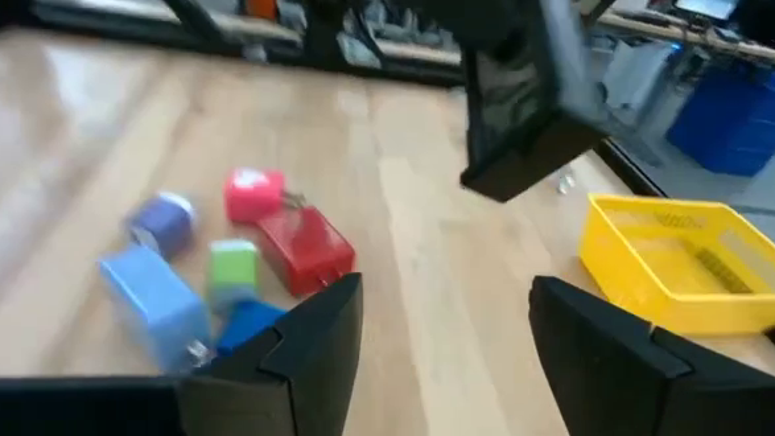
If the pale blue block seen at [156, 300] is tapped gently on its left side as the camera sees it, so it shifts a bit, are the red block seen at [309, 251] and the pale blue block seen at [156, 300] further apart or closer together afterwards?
Closer together.
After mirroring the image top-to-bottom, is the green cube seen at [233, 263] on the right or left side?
Left.
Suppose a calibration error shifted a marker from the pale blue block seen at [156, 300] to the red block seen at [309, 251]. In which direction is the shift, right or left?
Right.
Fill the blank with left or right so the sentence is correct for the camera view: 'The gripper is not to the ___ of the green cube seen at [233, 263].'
Left.
